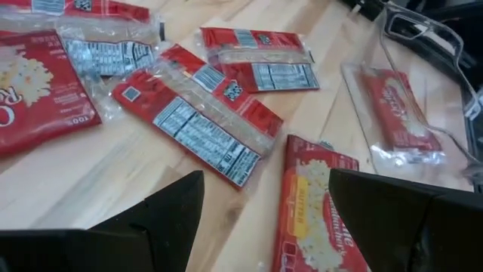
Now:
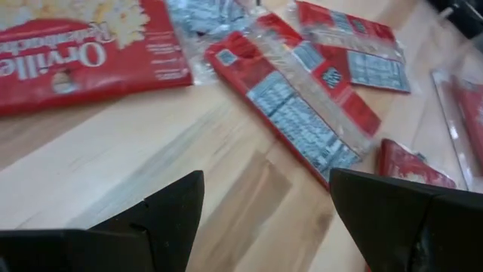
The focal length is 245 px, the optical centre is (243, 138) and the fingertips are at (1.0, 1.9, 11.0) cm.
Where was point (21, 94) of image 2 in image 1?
out of view
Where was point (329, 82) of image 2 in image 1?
[230, 96]
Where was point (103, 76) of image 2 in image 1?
[14, 132]
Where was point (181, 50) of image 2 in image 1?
[87, 96]
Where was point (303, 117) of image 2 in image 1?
[205, 131]
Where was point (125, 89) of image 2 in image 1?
[37, 139]
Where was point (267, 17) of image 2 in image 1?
[171, 50]
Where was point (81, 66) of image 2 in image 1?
out of view
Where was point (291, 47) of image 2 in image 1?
[192, 73]
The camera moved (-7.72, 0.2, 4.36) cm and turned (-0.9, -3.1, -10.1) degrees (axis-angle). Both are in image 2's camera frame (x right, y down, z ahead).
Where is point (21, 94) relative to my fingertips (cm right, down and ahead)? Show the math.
Same point in image 1: out of view, so can't triangulate
Estimated depth ≈ 14.0 cm
Right of the camera ≈ -12.9 cm
Down from the camera ≈ -2.5 cm
Offset = (right, down, depth) - fingertips = (-12.9, -2.5, 14.0) - (1.0, 1.9, 11.0) = (-13.9, -4.4, 3.0) cm
If I closed now, would that point be between the fingertips? no
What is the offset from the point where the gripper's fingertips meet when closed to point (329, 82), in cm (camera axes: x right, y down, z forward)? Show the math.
Same point in image 1: (230, 96)
Lens distortion: small
With the camera's turn undone = (230, 96) rotated by (0.9, 3.1, 10.1) degrees = (251, 92)
Shift in x = 251 - 329 = -78 px
Pixels from centre = 251 - 243 = 8 px
Depth = (focal length · move right - pixels from centre · move ahead) / shift = (245 · (-7.72) - 8 · 4.36) / (-78) = (-1891.4 - 34.88) / (-78) = -1926.28 / (-78) = 24.7 cm
Right of the camera = (x - centre x) · depth / focal length = (329 - 243) · 24.7 / 245 = 8.7 cm
Down from the camera = (y - centre y) · depth / focal length = (82 - 138) · 24.7 / 245 = -5.6 cm
Offset = (right, down, depth) - fingertips = (8.7, -5.6, 24.7) - (1.0, 1.9, 11.0) = (7.7, -7.5, 13.7) cm
If I closed now, would that point be between the fingertips? no
